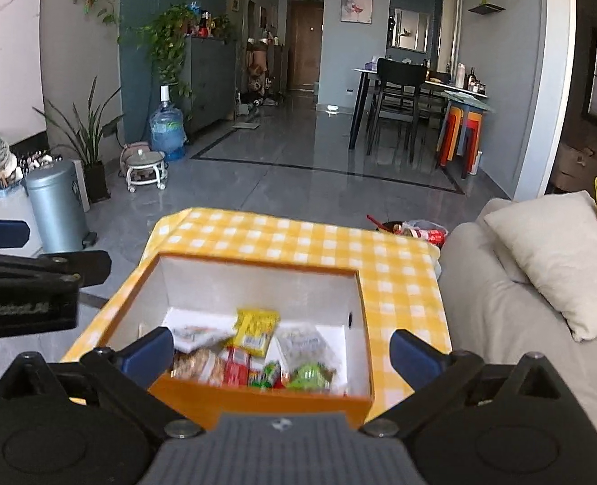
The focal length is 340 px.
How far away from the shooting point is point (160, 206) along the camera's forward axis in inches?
68.76

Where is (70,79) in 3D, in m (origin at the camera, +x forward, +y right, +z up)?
(1.510, -1.353, 0.995)

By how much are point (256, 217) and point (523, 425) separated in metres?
0.788

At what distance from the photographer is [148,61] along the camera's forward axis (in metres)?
2.239

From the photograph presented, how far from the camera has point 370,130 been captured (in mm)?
2982

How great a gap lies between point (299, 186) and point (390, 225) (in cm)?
100.2

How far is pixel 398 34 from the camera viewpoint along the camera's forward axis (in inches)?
161.28

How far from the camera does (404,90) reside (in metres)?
3.110

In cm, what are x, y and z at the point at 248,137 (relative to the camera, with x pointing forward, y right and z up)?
(306.6, -47.0, 99.1)

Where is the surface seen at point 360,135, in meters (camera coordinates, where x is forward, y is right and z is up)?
(3.373, 0.653, 1.111)

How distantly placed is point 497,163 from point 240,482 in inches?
112.69

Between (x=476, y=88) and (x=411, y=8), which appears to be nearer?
(x=476, y=88)

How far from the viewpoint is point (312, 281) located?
0.479 m

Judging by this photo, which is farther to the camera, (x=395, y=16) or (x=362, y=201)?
(x=395, y=16)

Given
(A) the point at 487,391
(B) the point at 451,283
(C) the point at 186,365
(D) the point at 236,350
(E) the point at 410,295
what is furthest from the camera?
(B) the point at 451,283

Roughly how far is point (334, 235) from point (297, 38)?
17.743 ft

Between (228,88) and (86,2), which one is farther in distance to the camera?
(228,88)

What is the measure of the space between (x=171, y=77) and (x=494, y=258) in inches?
101.94

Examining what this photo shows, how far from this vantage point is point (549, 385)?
0.067m

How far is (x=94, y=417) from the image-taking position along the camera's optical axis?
0.051 meters

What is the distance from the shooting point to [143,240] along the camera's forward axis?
1.440m

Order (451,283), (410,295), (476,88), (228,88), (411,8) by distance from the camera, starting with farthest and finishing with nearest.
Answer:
(411,8) → (228,88) → (476,88) → (451,283) → (410,295)

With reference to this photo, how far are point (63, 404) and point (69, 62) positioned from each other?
2215 mm
